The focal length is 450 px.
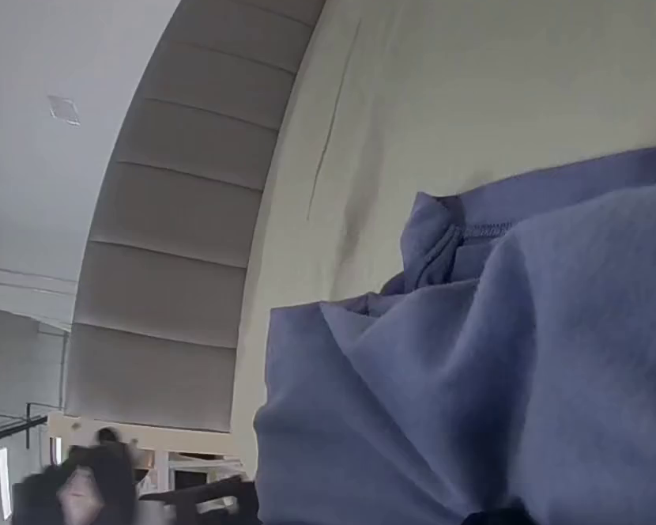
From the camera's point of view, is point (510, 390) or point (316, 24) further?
point (316, 24)

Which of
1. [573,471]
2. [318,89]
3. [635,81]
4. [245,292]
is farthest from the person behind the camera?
[245,292]

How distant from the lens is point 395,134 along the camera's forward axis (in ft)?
0.81

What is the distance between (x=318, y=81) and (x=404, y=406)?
0.58 metres

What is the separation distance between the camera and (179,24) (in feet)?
3.26

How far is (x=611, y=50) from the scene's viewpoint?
10.2cm

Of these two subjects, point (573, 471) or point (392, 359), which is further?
point (392, 359)

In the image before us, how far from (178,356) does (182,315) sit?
7.9 cm

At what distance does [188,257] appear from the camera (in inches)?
36.09

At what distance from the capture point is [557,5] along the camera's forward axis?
0.13 metres

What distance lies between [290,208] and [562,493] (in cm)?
48.6

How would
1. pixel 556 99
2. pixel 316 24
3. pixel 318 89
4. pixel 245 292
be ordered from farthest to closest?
pixel 316 24 > pixel 245 292 > pixel 318 89 > pixel 556 99

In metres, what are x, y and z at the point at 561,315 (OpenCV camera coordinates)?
(0.047, 0.010, 0.081)

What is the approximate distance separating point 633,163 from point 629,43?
0.04m

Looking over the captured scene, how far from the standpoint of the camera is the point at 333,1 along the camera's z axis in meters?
0.82

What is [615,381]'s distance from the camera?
0.220ft

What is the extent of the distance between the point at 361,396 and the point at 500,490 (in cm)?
5.5

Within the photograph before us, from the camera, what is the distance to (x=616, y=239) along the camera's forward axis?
2.86 inches

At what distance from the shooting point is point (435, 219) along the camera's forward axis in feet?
0.51

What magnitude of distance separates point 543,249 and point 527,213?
37 mm

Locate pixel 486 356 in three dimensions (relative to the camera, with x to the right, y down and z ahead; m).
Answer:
(0.037, 0.022, 0.100)

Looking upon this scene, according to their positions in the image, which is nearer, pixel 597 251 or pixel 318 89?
pixel 597 251

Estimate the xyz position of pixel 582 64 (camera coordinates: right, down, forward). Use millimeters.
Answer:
(70, -63, 113)
